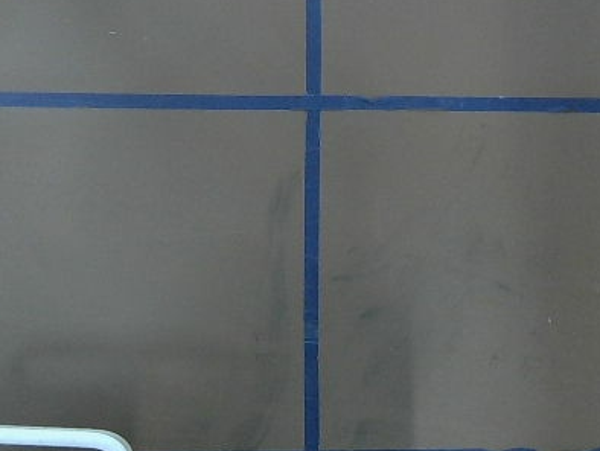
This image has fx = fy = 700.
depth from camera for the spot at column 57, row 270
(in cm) 47.0
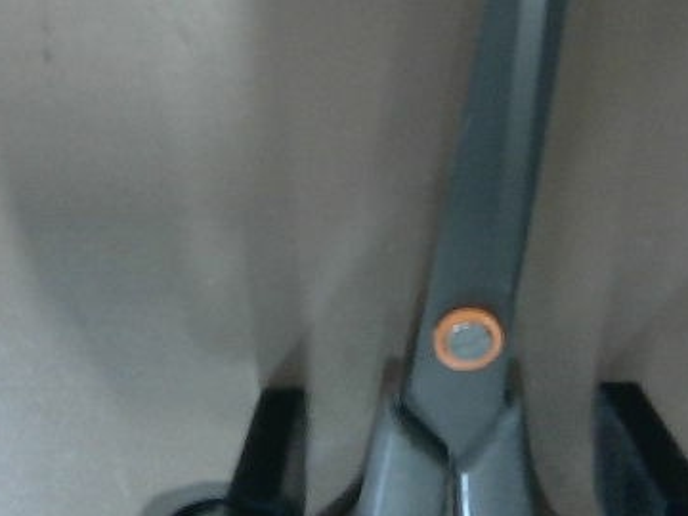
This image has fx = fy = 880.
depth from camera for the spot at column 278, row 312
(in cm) 14.2
